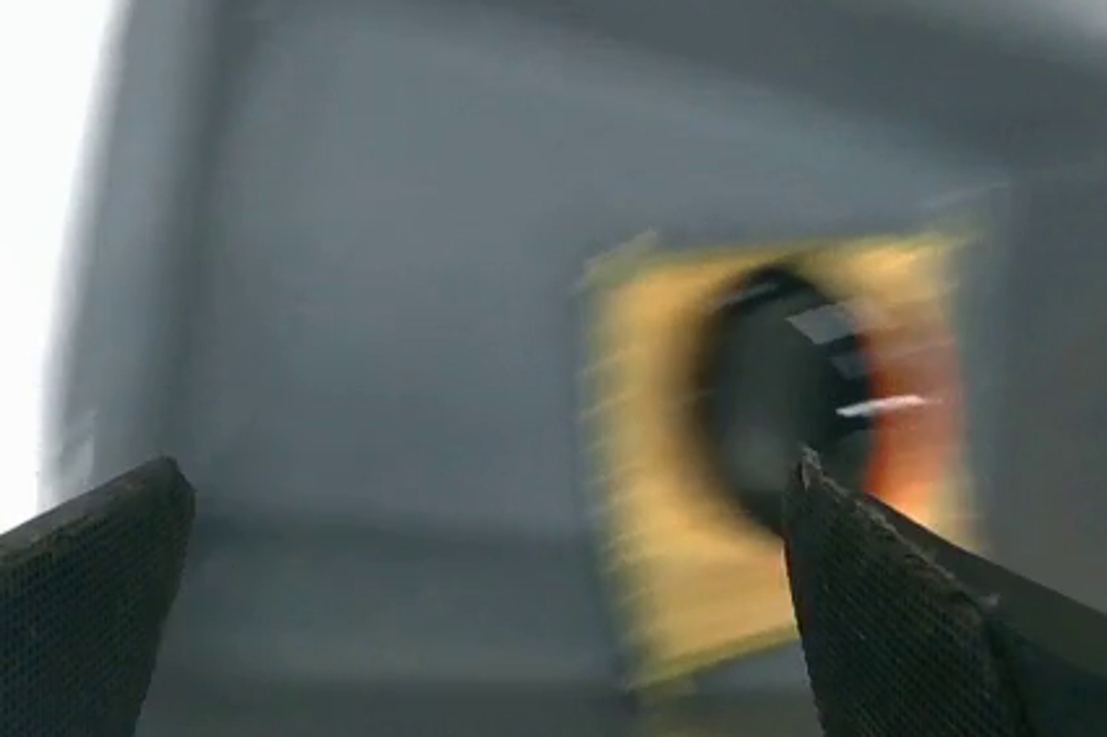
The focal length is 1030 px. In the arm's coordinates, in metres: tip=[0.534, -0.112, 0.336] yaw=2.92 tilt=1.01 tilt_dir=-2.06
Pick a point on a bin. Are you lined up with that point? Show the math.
Bin: pixel (392, 240)
Going straight down, the gripper lands at: (224, 443)
Offset right in the image ≈ 0.072 m
Offset up in the image ≈ 0.092 m
Image right, in the arm's axes = (cos(yaw), sin(yaw)) = (cos(2.92), sin(2.92)) = (-0.976, 0.220)
Image up, in the arm's axes = (-sin(yaw), cos(yaw)) = (-0.220, -0.976)
Move = offset right × image right + offset up × image up = 0.072 × (-0.976, 0.220) + 0.092 × (-0.220, -0.976) = (-0.091, -0.074) m
New position = tip + move = (0.534, -0.112) + (-0.091, -0.074) = (0.443, -0.186) m
Length of the move = √((-0.091)² + (-0.074)²) = 0.117 m
Lined up (within 0.02 m)? 0.117 ≥ 0.02, so no
